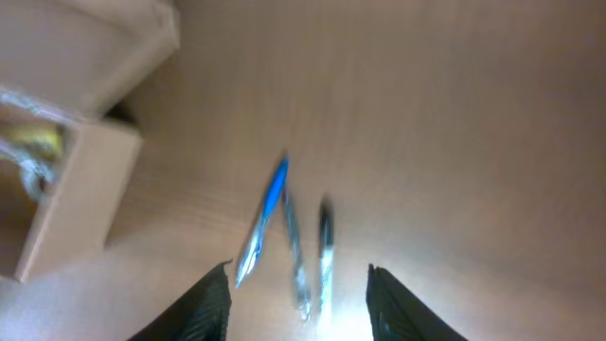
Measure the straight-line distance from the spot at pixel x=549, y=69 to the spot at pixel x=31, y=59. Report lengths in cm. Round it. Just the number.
52
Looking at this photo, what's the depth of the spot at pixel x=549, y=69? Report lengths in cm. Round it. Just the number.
35
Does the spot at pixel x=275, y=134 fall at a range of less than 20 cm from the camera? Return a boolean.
False
